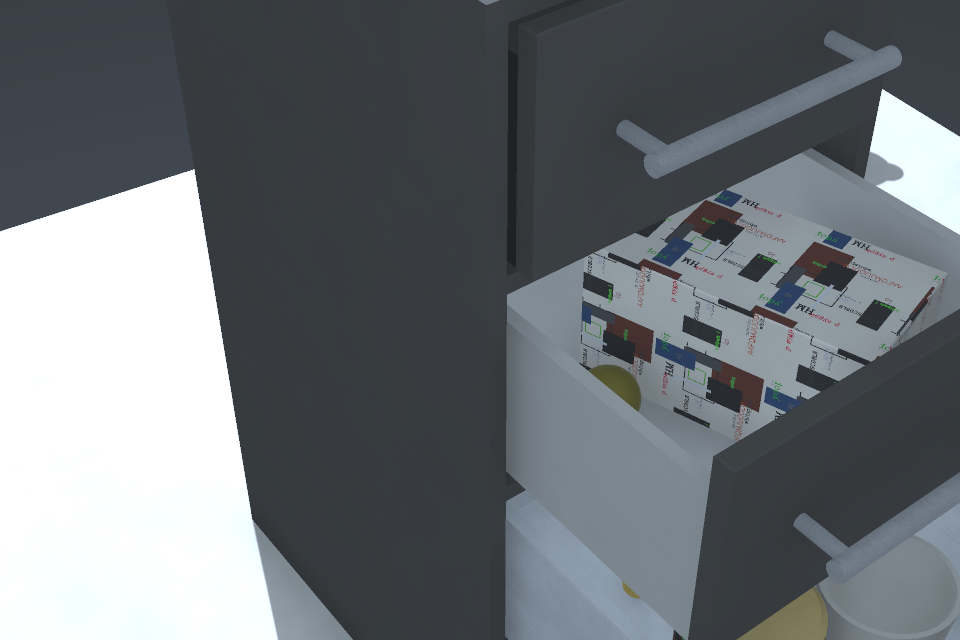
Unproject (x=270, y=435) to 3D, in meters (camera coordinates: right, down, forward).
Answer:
(-0.145, 0.080, 0.976)

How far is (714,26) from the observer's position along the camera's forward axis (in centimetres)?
61.8

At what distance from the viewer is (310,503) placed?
0.963 m

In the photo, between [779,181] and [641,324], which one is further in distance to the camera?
[779,181]

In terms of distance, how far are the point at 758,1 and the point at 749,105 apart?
55 millimetres

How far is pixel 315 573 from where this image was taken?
101.8 centimetres

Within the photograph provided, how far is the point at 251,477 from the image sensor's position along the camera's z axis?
1.053m

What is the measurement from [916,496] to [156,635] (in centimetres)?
56.5

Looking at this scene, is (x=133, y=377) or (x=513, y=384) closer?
(x=513, y=384)

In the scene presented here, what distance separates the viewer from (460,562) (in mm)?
788

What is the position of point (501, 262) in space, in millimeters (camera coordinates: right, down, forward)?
(10, -26, 631)

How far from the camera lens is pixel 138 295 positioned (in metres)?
1.310

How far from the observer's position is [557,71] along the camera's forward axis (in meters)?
0.572

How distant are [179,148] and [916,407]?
2.626 metres

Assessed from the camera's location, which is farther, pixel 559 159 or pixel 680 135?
pixel 680 135

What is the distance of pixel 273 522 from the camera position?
105.3cm

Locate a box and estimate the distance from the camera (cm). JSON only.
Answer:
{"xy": [747, 310], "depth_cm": 69.4}

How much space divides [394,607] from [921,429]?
1.268 ft
